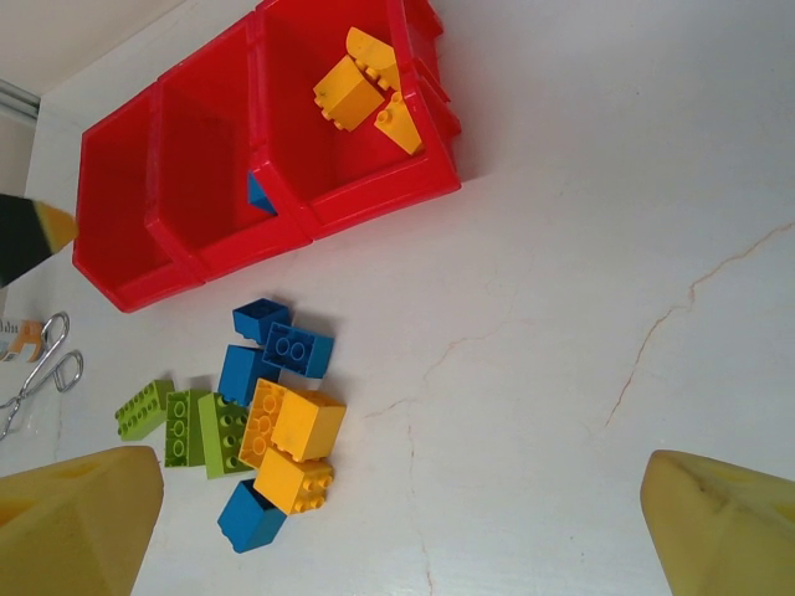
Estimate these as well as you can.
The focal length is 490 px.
[request] Is the yellow-orange lego at 293,484 farther from the gripper's fingertips than 50 centimetres, taking the shortest straight path? True or false?
[reply] false
[request] moving the gripper right: does that increase its distance from the square yellow-orange brick at 311,419? True or false?
[reply] true
[request] Down or up — which way should the gripper shift in the frame to approach the blue lego at 250,520?
[reply] down
[request] which way do i move the gripper sideways to line up with the blue lego at 250,520?
[reply] left
[request] Suppose the gripper extends 10 centimetres forward. Do the fingertips end up beyond the point level with the square yellow-orange brick at 311,419? True or false?
[reply] false
[request] Up or down in the image: which way must the blue lego at 250,520 move to reach the square yellow-orange brick at 311,419?
[reply] up
[request] Would moving the gripper to the right take it toward the blue brick at 244,365? True or false?
[reply] false
[request] To head to the yellow-orange lego at 293,484, should the blue brick at 244,365 move down or up in the image?
[reply] down
